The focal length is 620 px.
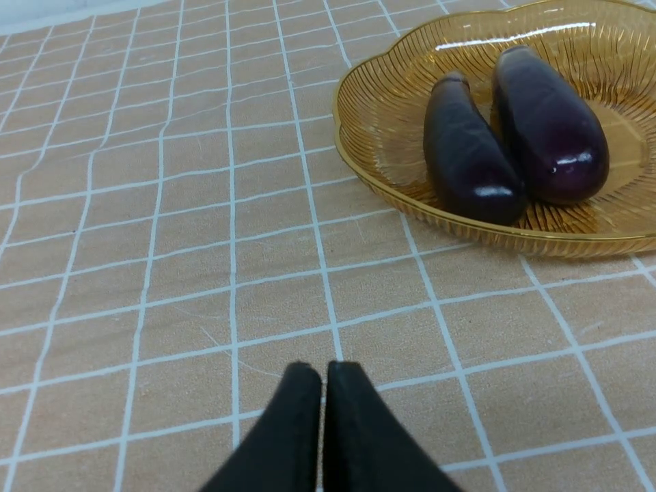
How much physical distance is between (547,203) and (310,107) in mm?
198

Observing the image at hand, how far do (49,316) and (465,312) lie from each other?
215 millimetres

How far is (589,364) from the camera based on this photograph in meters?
0.25

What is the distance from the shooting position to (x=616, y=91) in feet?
1.32

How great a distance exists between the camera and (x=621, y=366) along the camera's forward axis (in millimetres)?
251

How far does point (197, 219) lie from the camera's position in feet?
1.22

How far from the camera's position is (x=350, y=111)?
387mm

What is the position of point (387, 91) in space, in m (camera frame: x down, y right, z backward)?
(-0.102, 0.039, -0.411)

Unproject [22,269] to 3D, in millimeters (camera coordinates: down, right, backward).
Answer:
(14, -179, -357)

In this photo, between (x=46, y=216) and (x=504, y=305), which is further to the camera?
(x=46, y=216)

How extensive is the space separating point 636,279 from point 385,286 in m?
0.11

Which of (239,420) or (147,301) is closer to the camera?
(239,420)

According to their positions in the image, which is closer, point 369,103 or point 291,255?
point 291,255

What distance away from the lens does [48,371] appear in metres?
0.29

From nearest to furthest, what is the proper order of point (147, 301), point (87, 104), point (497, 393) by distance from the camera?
point (497, 393) → point (147, 301) → point (87, 104)

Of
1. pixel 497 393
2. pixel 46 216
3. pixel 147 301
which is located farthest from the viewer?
pixel 46 216

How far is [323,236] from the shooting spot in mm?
341

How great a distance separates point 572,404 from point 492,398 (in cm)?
3.0

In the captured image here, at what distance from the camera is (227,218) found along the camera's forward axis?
0.37m

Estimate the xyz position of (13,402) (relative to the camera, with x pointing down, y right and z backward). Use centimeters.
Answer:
(7.3, -14.6, -28.3)

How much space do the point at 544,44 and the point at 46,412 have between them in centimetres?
37.2

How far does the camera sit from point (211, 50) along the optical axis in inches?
22.13

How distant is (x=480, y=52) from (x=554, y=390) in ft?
0.84
